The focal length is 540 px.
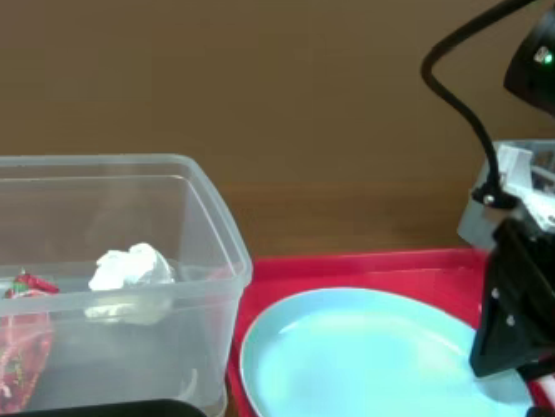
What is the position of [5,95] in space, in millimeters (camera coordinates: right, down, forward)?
(-265, -110, 524)

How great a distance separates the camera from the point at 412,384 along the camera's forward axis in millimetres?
359

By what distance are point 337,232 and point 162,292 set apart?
0.328 meters

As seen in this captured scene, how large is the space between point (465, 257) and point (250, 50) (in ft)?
1.001

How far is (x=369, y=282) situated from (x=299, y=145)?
0.234 metres

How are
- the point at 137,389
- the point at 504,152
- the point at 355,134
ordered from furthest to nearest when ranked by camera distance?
the point at 355,134 → the point at 504,152 → the point at 137,389

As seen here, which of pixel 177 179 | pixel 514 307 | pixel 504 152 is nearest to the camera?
pixel 514 307

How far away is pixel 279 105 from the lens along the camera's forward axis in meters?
0.622

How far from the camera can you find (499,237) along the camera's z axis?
315 mm

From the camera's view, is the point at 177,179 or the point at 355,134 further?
the point at 355,134

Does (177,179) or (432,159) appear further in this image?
(432,159)

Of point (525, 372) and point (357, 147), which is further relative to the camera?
point (357, 147)

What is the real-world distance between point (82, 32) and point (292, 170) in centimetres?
27.7

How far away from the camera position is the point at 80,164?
0.393 metres

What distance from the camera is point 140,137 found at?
585 mm

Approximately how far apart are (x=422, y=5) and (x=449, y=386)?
44.1 cm

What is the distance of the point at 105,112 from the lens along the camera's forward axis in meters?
0.562

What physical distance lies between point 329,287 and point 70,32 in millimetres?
344

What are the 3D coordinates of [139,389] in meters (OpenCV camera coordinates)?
(-0.074, 0.096, 0.279)

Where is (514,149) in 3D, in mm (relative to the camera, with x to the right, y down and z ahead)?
(229, -57, 536)

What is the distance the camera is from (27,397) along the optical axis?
25.7cm

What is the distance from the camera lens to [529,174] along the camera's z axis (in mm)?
515

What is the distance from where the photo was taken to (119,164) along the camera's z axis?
401 mm
